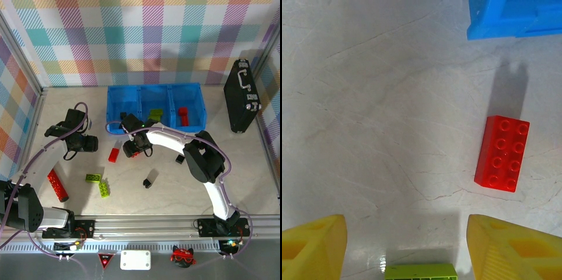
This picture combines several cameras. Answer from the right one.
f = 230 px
Input: Is the lime green lego at (x=420, y=271) less than 200 millimetres from the gripper's fingertips? Write 1 for yes and 0 for no.
Output: 1
